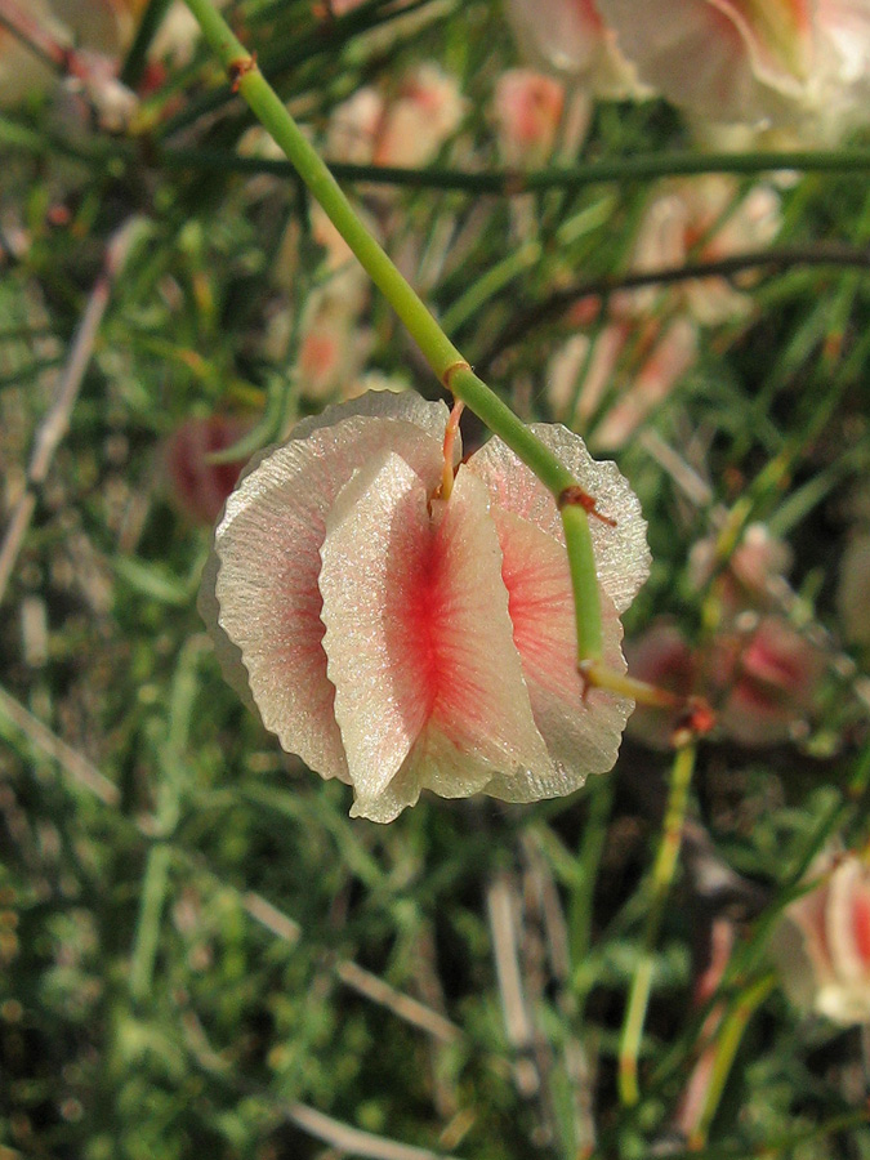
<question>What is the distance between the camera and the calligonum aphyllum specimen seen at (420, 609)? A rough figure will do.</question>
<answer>About 6cm.</answer>
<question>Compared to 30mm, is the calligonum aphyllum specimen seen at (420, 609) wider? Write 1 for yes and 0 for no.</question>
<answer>0</answer>
